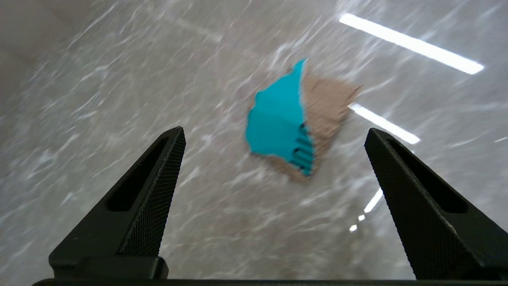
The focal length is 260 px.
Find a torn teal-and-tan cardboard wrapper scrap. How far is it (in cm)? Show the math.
Pixel: (297, 113)
Edges: (255, 96), (332, 136)
Size in pixels = sqrt((332 - 255)^2 + (136 - 96)^2) = 87 px
Physical size ≈ 8.6 cm
Distance from the camera = focal length * physical size / size in pixels = 260 * 8.6 / 87 = 25.7 cm
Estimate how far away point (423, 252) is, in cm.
8.6
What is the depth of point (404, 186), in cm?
9.7
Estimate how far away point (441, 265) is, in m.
0.077
